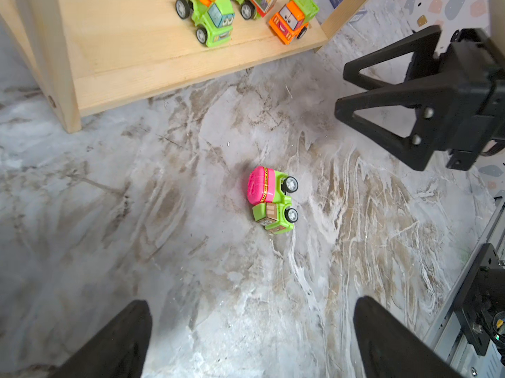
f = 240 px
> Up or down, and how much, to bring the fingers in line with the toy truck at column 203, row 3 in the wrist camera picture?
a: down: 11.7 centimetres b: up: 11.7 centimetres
b
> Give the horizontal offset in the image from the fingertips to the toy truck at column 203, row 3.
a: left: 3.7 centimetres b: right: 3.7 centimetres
a
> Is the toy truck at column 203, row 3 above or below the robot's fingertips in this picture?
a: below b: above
b
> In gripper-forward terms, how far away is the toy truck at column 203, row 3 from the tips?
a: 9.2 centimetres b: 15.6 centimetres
b
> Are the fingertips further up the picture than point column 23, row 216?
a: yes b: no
b
